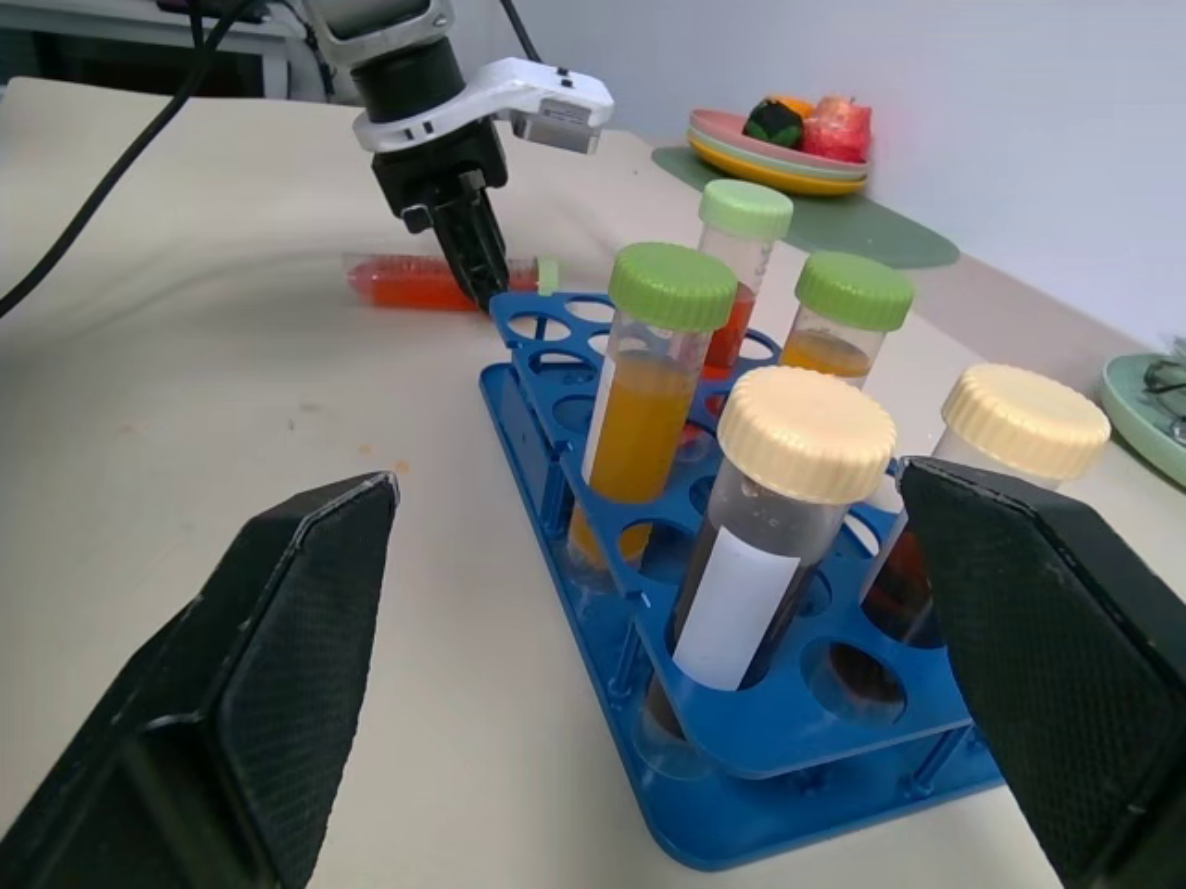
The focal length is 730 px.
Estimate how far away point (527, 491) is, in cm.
28.4
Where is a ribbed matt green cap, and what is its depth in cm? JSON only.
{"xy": [677, 287], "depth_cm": 18.7}
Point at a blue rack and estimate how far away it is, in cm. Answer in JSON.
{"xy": [788, 763], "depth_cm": 16.2}
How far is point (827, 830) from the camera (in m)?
0.191
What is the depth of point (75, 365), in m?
0.307
